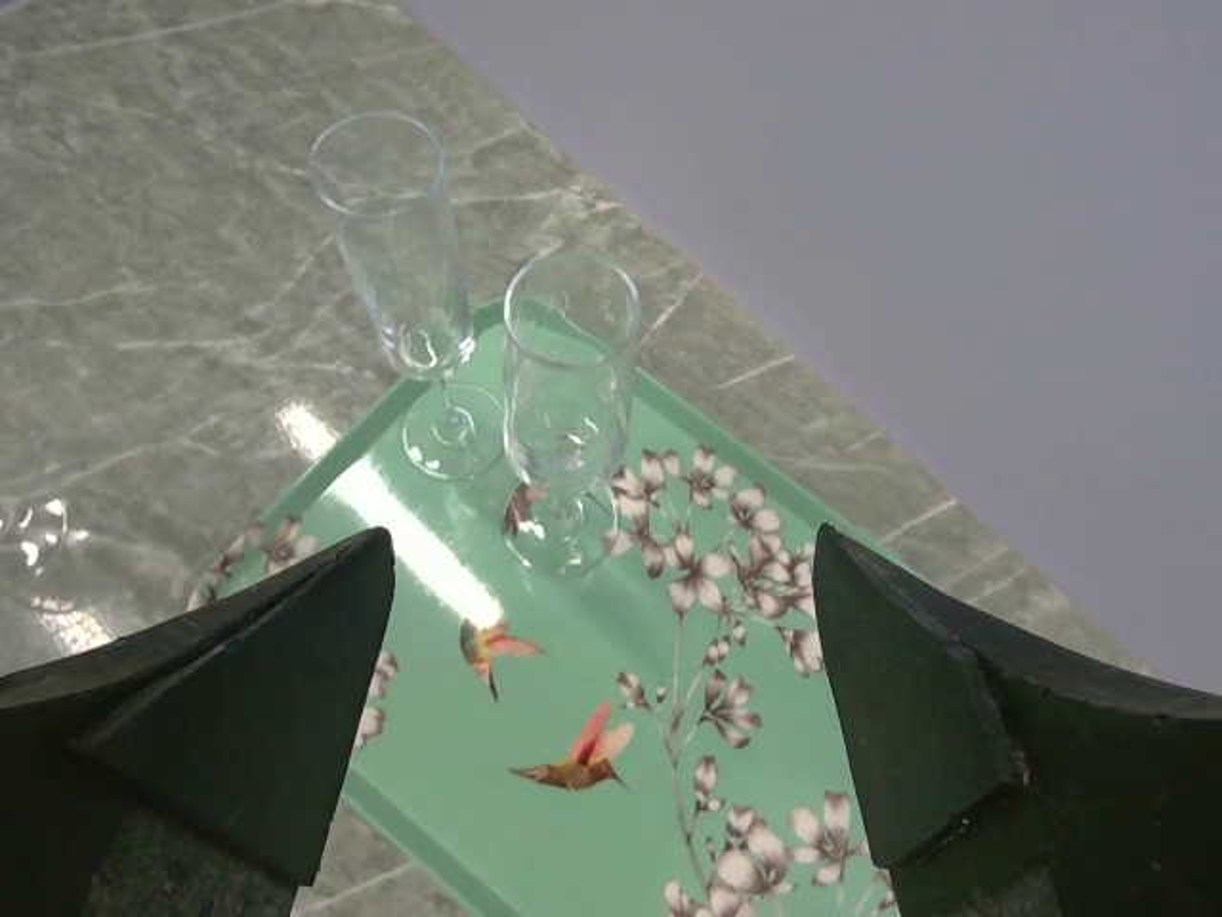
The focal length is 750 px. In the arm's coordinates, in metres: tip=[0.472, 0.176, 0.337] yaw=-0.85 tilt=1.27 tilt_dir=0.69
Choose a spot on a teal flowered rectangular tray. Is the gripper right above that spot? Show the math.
Teal flowered rectangular tray: at (608, 744)
Spot straight below the gripper: (562, 689)
Gap right in the image: about 0.027 m
Gap up in the image: about -0.029 m
Image right, in the arm's axes = (cos(yaw), sin(yaw)) = (cos(-0.85), sin(-0.85)) = (0.660, -0.751)
Image up, in the arm's axes = (-sin(yaw), cos(yaw)) = (0.751, 0.660)
Move = gap right * image right + gap up * image up = 0.027 * (0.660, -0.751) + (-0.029) * (0.751, 0.660) = (-0.004, -0.039) m
New position = tip + move = (0.472, 0.176) + (-0.004, -0.039) = (0.468, 0.137) m
Distance to move = sqrt((-0.004)^2 + (-0.039)^2) = 0.039 m
Lined up (within 0.02 m)? 0.039 >= 0.02, so no
